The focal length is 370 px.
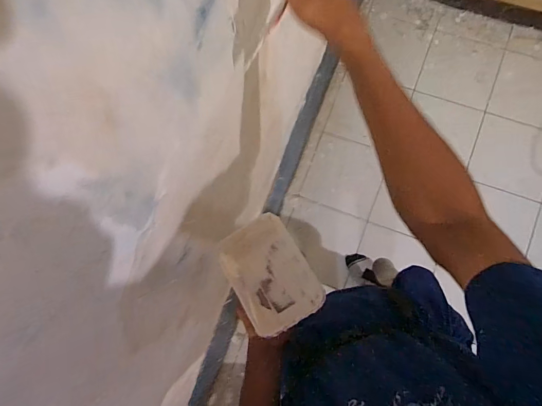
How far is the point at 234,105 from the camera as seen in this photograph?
0.567m

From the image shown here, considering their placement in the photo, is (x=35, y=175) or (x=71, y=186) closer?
(x=35, y=175)

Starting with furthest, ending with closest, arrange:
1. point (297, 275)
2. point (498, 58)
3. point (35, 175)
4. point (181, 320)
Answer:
point (498, 58) → point (181, 320) → point (297, 275) → point (35, 175)

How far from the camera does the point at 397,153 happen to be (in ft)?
1.306

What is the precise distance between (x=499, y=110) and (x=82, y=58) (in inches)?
66.67

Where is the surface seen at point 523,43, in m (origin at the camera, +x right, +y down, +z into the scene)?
(1.028, -0.650, 1.512)

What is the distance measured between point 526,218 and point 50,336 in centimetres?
169.2

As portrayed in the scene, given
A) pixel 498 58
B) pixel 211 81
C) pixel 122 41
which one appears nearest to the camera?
pixel 122 41

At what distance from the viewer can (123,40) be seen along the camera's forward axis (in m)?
0.281

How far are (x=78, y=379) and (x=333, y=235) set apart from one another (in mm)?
1249

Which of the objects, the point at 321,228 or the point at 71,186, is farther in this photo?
the point at 321,228

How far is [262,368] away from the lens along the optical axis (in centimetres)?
59.2

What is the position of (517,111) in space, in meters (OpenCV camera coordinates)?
(1.002, -0.373, 1.509)

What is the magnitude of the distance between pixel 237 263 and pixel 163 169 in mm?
250

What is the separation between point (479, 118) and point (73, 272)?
1.697 m

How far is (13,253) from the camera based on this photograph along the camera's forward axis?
25.0 centimetres

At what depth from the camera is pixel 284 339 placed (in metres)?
0.609

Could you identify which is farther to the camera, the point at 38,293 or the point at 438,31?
the point at 438,31

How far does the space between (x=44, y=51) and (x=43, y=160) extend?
0.069 metres

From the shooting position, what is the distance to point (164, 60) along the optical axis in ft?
1.128

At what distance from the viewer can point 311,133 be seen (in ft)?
5.296

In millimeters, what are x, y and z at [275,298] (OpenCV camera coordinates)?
(7, 157, 611)

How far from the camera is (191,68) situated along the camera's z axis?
0.398 meters
